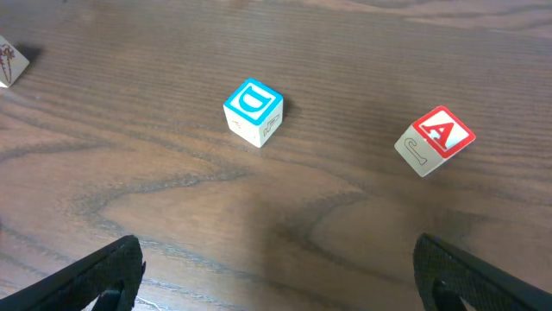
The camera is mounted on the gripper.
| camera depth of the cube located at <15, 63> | 8.9 in |
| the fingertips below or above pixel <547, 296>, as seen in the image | above |
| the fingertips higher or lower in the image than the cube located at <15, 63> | lower |
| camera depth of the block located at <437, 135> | 6.8 in |
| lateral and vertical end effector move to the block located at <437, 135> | 4.0 in to the right and 0.4 in up |
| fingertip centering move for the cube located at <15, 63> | 8.3 in to the left and 1.8 in up |
